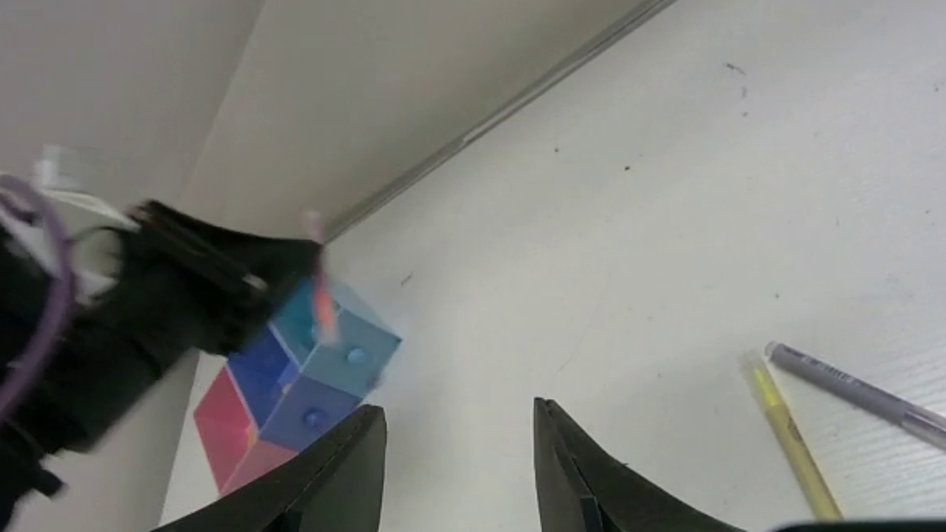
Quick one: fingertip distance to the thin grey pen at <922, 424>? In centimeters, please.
26.6 cm
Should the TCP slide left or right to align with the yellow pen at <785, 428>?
Right
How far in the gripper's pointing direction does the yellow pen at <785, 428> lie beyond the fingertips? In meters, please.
0.098 m
